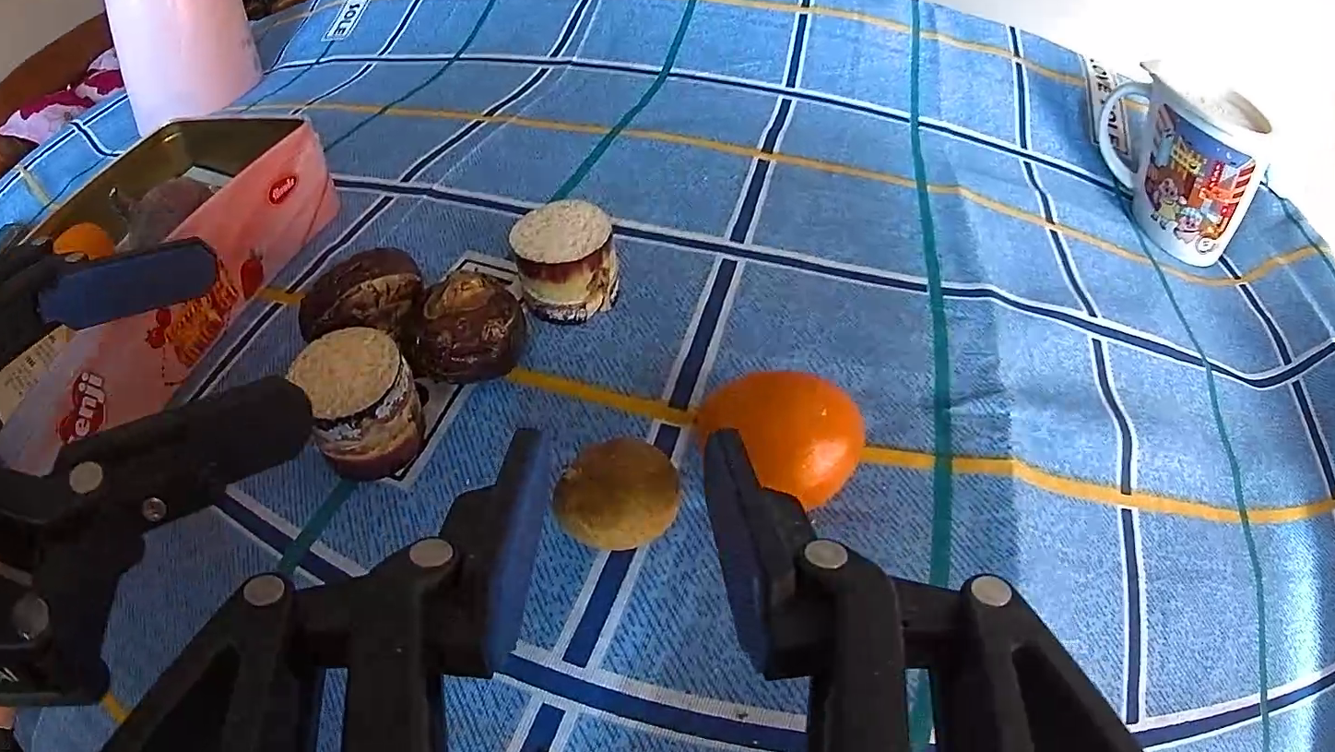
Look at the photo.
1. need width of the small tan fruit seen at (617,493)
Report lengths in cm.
2.7 cm
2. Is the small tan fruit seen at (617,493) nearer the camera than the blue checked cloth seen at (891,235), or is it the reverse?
The small tan fruit
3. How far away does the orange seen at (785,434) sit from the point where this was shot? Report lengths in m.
0.120 m
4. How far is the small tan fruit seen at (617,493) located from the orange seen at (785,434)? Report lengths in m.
0.039 m
